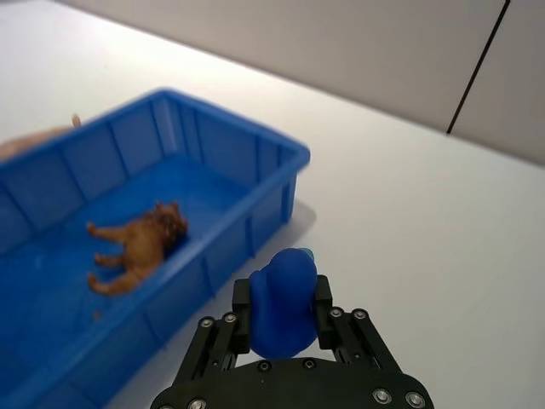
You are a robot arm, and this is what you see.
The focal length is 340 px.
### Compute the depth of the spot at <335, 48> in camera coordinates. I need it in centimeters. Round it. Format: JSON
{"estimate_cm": 46}

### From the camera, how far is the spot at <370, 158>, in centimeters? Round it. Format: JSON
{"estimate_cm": 39}

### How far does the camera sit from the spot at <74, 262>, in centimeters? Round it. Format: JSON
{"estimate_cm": 27}

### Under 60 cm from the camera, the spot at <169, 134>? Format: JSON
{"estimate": true}

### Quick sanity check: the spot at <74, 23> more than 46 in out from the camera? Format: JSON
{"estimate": false}

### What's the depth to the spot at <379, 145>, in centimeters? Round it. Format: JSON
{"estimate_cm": 41}

